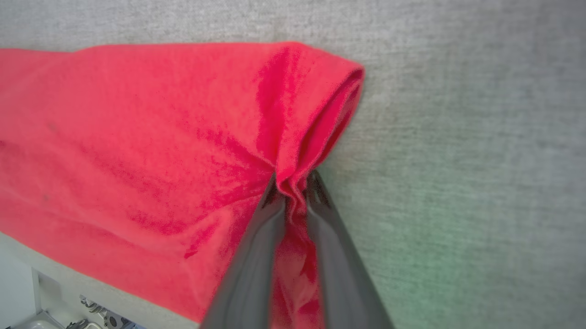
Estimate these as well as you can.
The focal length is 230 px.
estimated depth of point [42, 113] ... 13.3 cm
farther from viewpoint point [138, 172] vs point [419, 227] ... point [138, 172]
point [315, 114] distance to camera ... 7.8 cm
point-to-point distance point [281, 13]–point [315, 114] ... 4.1 cm
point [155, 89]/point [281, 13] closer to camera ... point [281, 13]
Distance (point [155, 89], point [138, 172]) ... 4.6 cm
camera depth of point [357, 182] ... 8.5 cm
